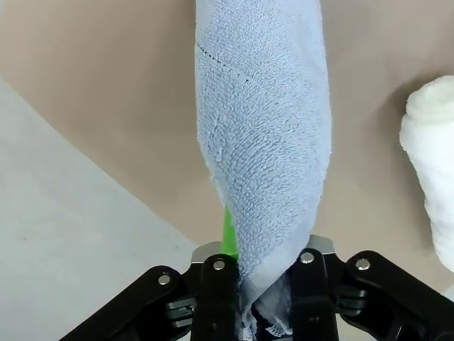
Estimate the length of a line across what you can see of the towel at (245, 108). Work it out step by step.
Real size ≈ 5.4 cm
Edge pixels: (197, 110), (329, 106)
Size in pixels = √((329 − 197)² + (110 − 106)²) = 132 px
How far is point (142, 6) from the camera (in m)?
0.250
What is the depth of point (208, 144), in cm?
13.5
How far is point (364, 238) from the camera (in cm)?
33.8
